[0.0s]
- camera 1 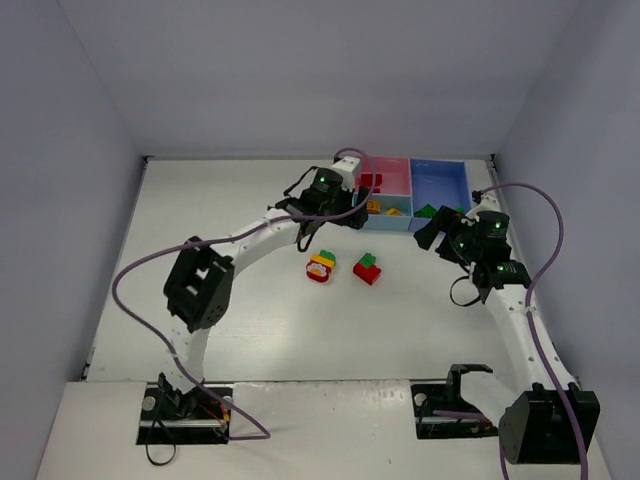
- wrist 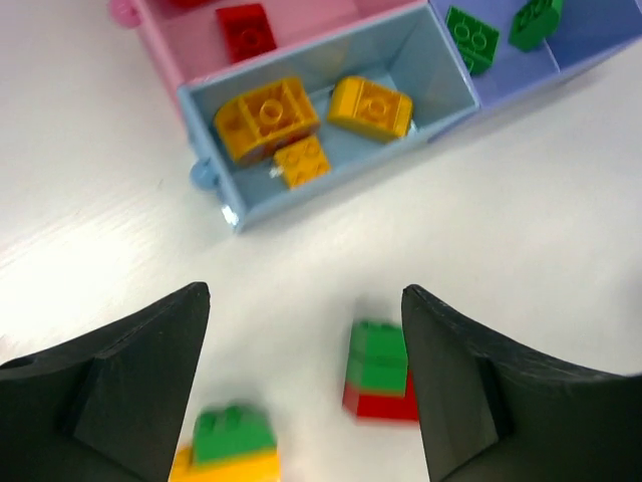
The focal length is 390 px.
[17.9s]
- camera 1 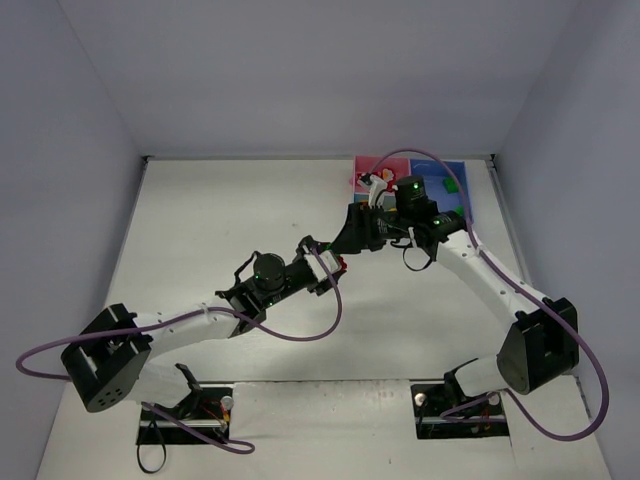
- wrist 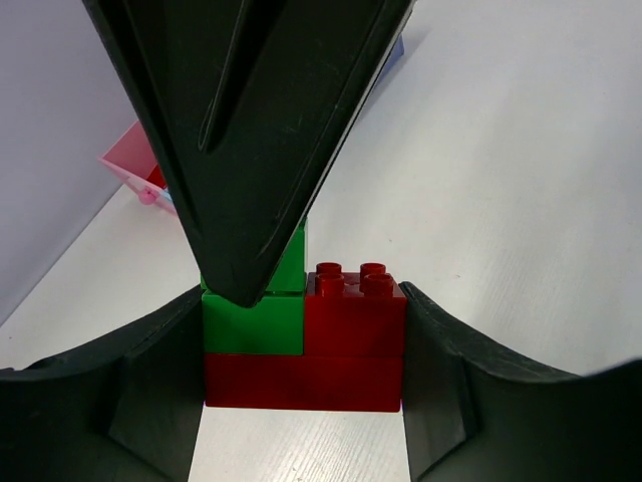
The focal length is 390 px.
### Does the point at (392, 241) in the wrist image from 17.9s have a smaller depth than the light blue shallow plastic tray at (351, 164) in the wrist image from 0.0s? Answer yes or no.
no

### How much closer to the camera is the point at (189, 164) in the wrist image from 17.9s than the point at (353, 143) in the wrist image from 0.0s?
0.210 metres

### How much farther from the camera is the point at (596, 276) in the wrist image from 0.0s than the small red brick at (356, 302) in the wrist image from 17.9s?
0.222 metres

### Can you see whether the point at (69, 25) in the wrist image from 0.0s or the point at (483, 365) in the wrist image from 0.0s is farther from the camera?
the point at (69, 25) in the wrist image from 0.0s

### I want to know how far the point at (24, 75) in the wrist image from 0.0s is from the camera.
0.245 metres

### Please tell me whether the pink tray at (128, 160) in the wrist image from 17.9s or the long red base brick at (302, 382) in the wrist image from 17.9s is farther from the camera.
the pink tray

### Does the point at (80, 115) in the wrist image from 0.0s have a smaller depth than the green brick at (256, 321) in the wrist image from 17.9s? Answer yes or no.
no

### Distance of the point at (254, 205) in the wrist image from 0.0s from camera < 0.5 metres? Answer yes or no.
yes

